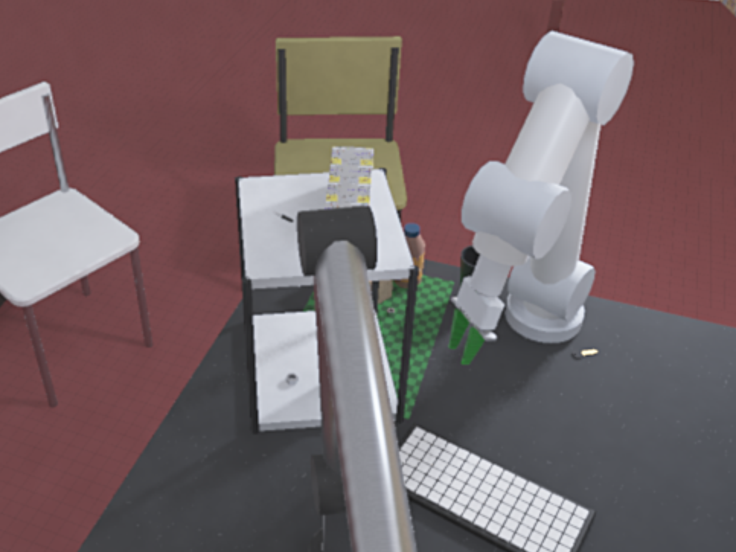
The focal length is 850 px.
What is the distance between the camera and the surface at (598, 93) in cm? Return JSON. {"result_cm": 120}
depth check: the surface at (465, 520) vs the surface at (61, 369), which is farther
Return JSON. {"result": "surface at (61, 369)"}
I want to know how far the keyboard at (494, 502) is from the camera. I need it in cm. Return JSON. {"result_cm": 130}
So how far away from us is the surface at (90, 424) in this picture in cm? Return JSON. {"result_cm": 259}
